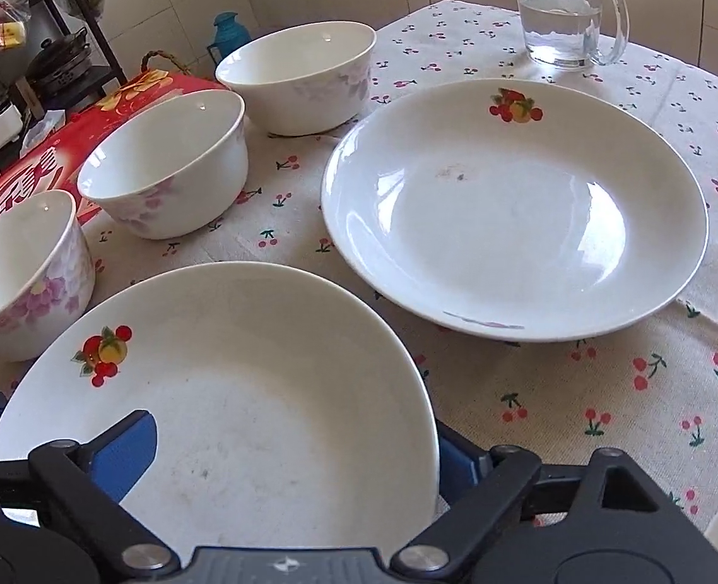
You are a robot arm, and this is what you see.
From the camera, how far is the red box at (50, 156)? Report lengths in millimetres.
475 millimetres
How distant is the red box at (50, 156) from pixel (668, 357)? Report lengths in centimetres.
62.5 centimetres
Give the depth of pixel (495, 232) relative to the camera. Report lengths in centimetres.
21.8 centimetres
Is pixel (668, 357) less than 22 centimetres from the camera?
yes
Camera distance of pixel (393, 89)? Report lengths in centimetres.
32.5 centimetres
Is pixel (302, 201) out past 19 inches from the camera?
no
